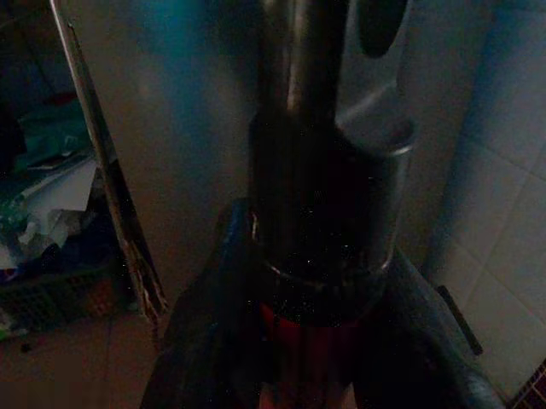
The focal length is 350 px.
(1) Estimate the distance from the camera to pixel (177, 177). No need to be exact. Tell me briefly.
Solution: About 514 millimetres.
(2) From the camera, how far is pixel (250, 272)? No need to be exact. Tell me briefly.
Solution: About 65 millimetres from the camera.
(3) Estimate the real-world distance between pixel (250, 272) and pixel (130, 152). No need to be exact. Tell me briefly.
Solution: 469 millimetres
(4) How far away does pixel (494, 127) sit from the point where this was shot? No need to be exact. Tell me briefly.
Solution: Somewhere near 624 millimetres.
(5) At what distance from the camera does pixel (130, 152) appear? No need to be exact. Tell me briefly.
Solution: 481 millimetres or so.
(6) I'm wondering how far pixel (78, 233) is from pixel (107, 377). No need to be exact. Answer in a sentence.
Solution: I get 346 millimetres.
